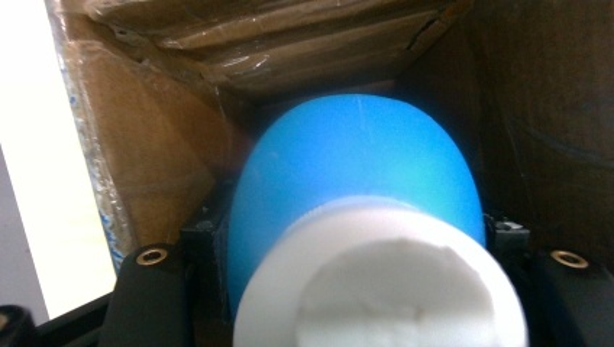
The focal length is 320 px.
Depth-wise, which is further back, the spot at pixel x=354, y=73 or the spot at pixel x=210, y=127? spot at pixel x=354, y=73
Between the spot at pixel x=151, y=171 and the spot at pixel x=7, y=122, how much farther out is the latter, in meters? 0.179
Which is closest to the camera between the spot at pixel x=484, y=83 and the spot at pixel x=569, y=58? spot at pixel x=569, y=58
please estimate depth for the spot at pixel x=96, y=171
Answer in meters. 0.061
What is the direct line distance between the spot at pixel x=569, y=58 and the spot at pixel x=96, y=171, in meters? 0.099
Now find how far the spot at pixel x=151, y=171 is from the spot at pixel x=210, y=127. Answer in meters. 0.042
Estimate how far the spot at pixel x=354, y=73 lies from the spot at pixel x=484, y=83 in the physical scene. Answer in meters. 0.075
